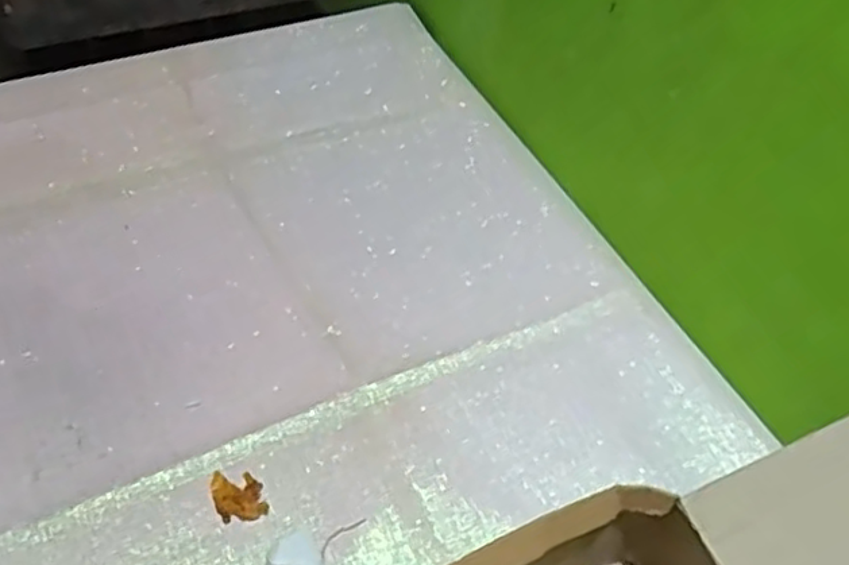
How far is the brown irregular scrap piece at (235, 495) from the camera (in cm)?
55.1
